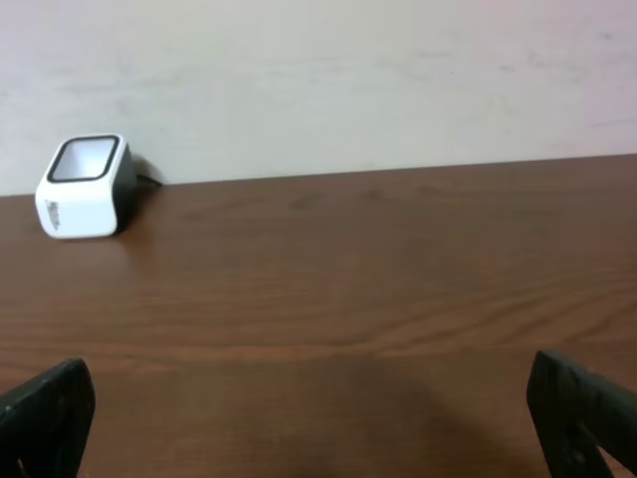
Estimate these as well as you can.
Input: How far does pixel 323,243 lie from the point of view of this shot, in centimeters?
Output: It's roughly 45.1 centimeters from the lens.
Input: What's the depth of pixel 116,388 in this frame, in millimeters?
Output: 301 millimeters, roughly.
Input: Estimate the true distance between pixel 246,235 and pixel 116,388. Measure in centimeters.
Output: About 21.6 centimeters apart.
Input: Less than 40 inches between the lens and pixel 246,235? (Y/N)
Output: Y
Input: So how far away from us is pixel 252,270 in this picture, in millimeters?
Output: That's 417 millimeters.
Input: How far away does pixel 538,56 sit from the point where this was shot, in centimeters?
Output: That's 54.3 centimeters.
